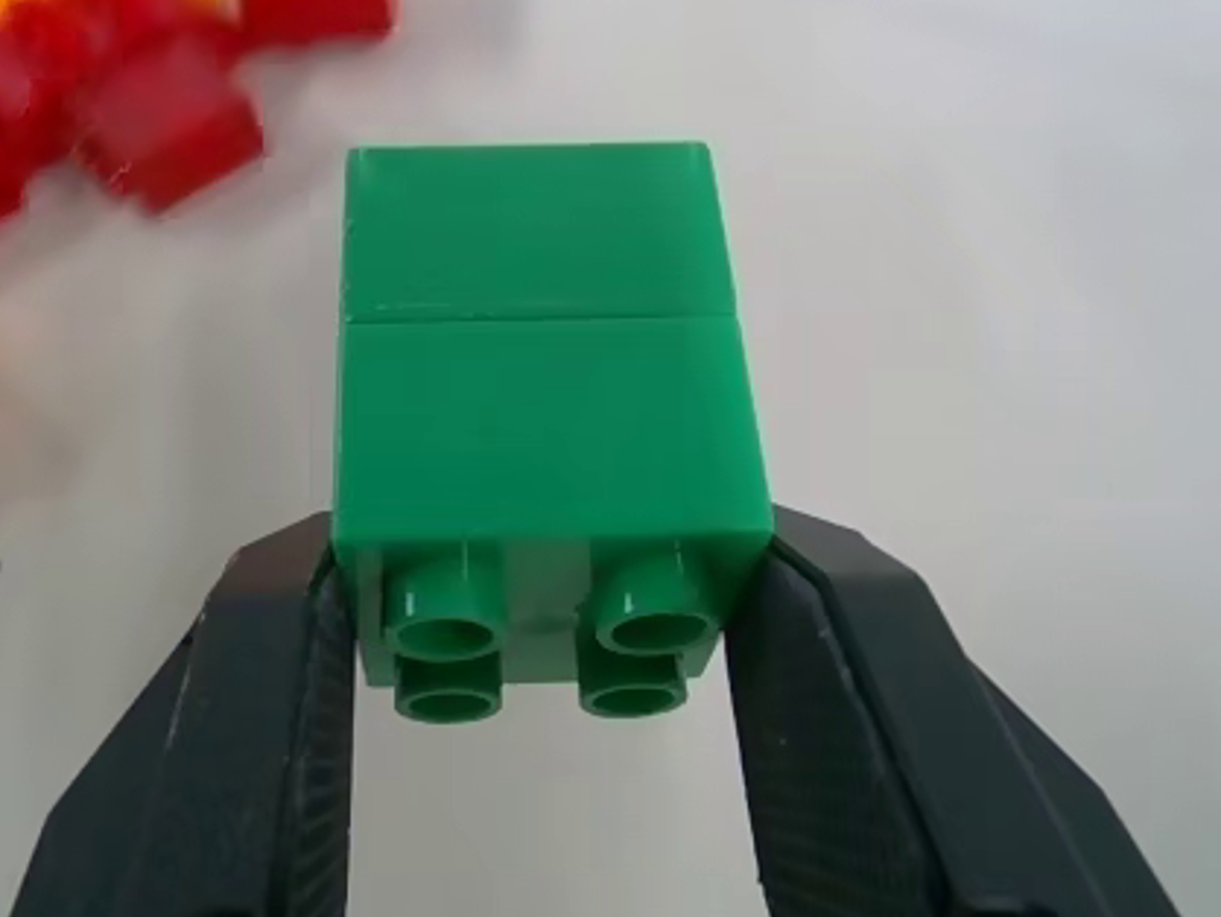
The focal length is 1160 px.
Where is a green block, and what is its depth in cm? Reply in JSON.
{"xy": [460, 232], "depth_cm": 9.8}
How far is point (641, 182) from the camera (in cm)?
10.2
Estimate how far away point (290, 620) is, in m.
0.076
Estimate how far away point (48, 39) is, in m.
0.234
